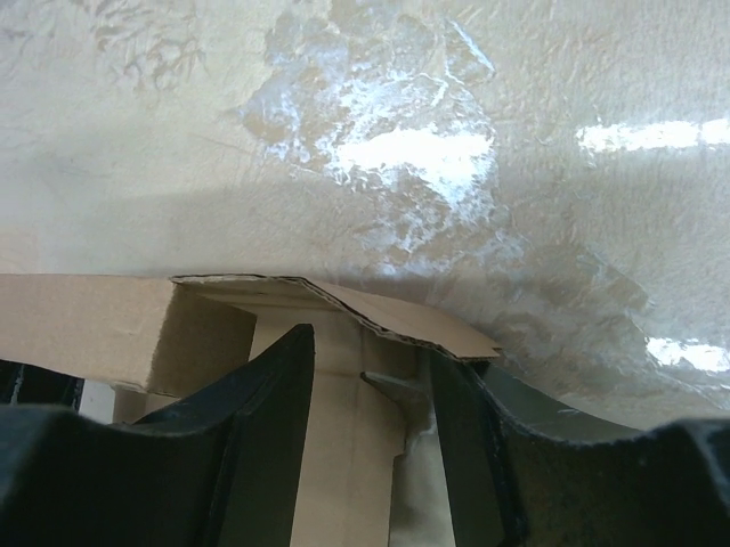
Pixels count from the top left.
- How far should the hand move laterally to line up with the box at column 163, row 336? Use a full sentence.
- The left/right displacement of the box at column 163, row 336 relative to the tool tip is 2.1 inches left.
